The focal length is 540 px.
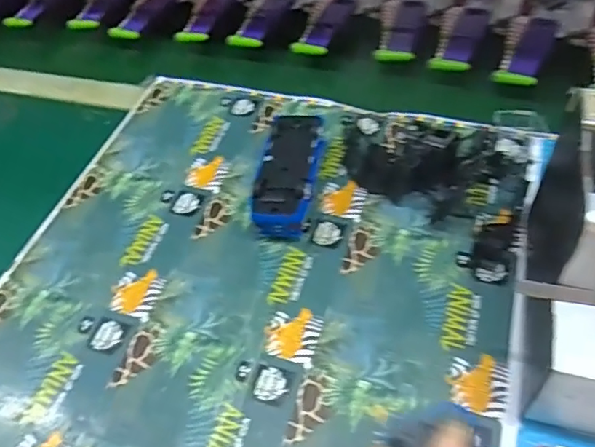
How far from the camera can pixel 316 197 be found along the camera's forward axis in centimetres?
50.7

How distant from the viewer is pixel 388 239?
1.557 ft

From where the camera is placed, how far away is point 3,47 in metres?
0.76

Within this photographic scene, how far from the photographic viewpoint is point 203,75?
28.00 inches

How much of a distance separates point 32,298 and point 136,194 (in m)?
0.14

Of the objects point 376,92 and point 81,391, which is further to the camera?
point 376,92

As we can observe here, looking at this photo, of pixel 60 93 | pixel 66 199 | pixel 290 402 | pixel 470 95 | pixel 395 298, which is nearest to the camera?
pixel 290 402

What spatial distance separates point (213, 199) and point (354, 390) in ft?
0.75

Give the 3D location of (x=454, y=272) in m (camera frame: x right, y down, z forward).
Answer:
(0.131, 0.041, 0.448)

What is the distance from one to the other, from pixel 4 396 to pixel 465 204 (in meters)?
0.41

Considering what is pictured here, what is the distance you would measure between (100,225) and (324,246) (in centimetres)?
21.5

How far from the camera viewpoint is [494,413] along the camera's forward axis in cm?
37.4

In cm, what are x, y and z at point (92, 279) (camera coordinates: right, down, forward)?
(-18.0, 4.9, 47.3)

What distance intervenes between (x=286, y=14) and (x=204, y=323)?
44.2 cm

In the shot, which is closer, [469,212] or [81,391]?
[81,391]

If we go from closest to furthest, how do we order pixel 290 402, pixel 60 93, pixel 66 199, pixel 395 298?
pixel 290 402, pixel 395 298, pixel 66 199, pixel 60 93

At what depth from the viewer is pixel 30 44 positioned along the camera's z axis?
0.76m

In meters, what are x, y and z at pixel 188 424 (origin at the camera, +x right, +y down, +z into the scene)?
(-0.078, 0.144, 0.385)

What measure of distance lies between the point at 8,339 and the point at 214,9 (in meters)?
0.47

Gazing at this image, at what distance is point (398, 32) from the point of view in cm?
64.1

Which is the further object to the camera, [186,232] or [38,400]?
[186,232]

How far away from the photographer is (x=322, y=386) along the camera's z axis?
396 mm

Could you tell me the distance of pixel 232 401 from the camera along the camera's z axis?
39.4 centimetres
